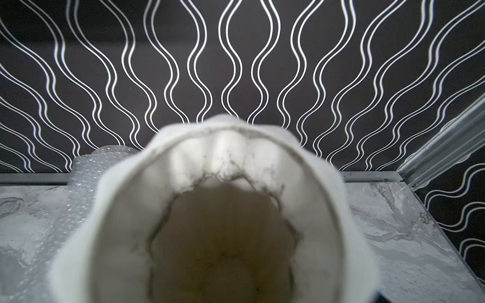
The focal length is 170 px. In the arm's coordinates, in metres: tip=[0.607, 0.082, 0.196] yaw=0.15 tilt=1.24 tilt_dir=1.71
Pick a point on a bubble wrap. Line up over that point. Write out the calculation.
Bubble wrap: at (90, 165)
Going straight down, the gripper lands at: (233, 293)
Error right in the image ~ -0.213 m
Error up in the image ~ 0.126 m
Image right, in the arm's axes = (cos(yaw), sin(yaw)) = (cos(0.15), sin(0.15)) = (0.989, 0.149)
Image up, in the arm's axes = (-sin(yaw), cos(yaw)) = (-0.149, 0.989)
Move = error right * image right + error up * image up = -0.213 * (0.989, 0.149) + 0.126 * (-0.149, 0.989) = (-0.229, 0.093) m
Goal = tip + move = (0.607, 0.082) + (-0.229, 0.093) = (0.378, 0.175) m
Length of the move = sqrt((-0.229)**2 + 0.093**2) = 0.247 m
Lined up before moving (within 0.02 m)? 0.247 >= 0.02, so no
